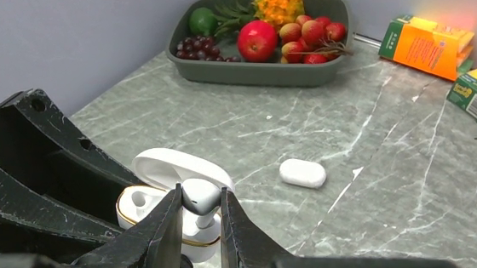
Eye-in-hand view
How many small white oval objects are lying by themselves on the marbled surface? Just one
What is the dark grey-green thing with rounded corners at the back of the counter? A tray of fruit
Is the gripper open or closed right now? The gripper is closed on a round white object.
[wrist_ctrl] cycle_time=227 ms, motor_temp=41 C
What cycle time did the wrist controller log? The logged cycle time was 227 ms.
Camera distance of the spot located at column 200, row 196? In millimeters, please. 138 mm.
